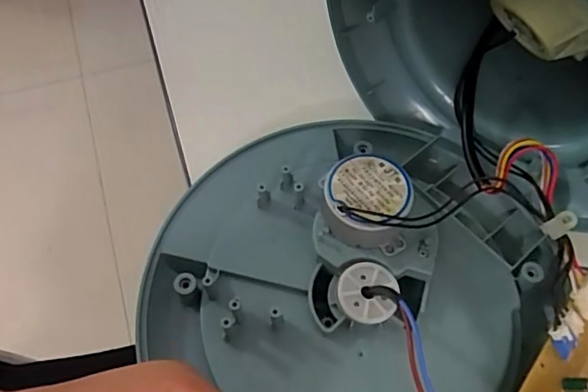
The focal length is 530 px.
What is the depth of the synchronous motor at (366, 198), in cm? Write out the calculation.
Edge pixels: (367, 154), (367, 248)
Physical span ≈ 5.3 cm
Span in the image = 248 - 154 = 94 px
Distance = focal length * physical span / span in the image = 530 * 5.3 / 94 = 29.9 cm
